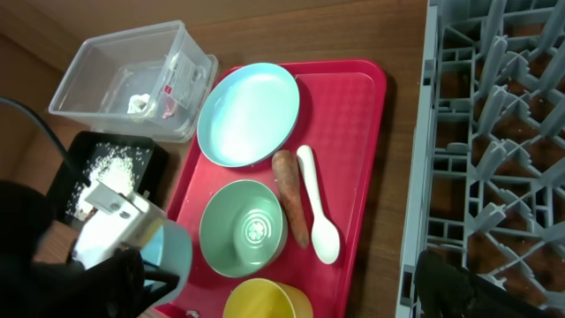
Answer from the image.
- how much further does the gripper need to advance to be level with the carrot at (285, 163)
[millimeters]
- ~265 millimeters
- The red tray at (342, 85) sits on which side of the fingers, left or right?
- right
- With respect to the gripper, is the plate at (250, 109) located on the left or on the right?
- left
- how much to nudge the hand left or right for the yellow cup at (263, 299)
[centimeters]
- left: 1.8 centimeters
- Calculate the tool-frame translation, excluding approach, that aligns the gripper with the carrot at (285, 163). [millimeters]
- right: 6 millimeters, down: 90 millimeters
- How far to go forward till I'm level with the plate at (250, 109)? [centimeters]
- ~39.3 centimeters
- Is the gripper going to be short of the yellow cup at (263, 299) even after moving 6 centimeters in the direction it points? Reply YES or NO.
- YES
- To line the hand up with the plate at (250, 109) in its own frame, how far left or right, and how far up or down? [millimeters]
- left: 51 millimeters, down: 51 millimeters
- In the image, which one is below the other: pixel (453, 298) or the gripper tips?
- pixel (453, 298)
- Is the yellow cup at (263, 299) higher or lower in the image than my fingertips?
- lower
